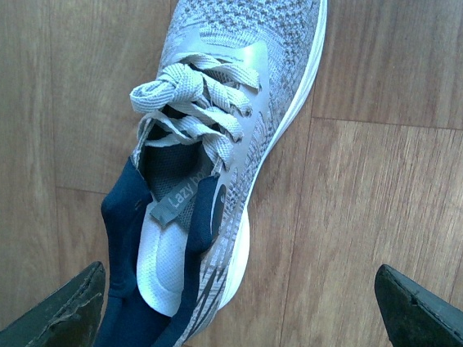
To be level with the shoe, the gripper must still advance 0.084m.
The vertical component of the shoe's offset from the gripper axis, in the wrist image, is 0.040m up.
